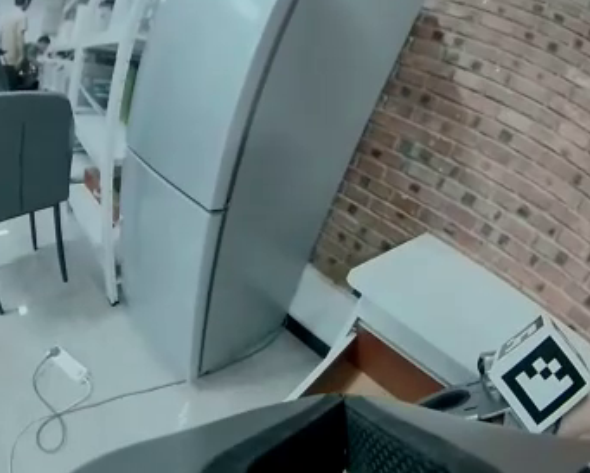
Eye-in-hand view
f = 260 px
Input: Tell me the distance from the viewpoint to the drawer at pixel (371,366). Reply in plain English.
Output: Somewhere near 19.2 in.
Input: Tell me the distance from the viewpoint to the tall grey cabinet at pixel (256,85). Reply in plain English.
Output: Somewhere near 18.7 in.
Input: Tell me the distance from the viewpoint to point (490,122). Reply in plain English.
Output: Somewhere near 26.3 in.
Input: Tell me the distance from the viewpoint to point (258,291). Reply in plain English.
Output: Somewhere near 36.0 in.
